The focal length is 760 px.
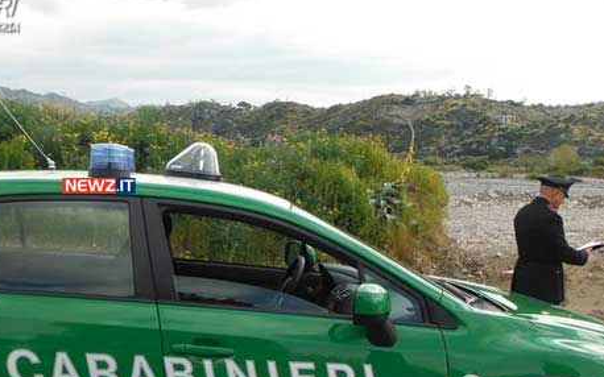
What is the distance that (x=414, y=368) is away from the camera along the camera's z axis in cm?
321

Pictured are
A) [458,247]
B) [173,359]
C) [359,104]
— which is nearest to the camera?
[173,359]

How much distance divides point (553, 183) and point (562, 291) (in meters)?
0.81

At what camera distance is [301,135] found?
1259cm

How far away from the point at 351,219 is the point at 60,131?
441 cm

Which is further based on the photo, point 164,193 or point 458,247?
point 458,247

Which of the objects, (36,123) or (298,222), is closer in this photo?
(298,222)

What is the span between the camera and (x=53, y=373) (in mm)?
3042

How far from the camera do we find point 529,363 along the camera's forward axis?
3285 millimetres

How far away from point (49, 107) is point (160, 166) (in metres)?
3.23

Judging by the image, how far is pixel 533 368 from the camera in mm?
3280

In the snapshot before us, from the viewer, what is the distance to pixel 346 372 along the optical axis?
10.4 ft

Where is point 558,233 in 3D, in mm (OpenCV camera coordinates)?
(1854, 329, 5462)

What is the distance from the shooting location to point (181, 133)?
1123cm

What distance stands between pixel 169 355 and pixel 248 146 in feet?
28.7

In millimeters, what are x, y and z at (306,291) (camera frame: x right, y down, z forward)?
(23, 505, 3693)

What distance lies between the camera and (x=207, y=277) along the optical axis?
3.94 metres

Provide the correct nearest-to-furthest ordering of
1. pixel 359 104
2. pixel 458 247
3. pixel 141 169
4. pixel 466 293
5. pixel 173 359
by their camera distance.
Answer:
pixel 173 359, pixel 466 293, pixel 141 169, pixel 458 247, pixel 359 104

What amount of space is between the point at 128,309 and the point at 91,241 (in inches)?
15.6

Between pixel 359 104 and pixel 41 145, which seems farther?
pixel 359 104

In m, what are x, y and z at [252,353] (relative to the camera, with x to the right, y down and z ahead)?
(-0.20, 0.68, 3.13)

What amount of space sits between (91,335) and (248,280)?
1259 millimetres

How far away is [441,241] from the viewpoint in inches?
476
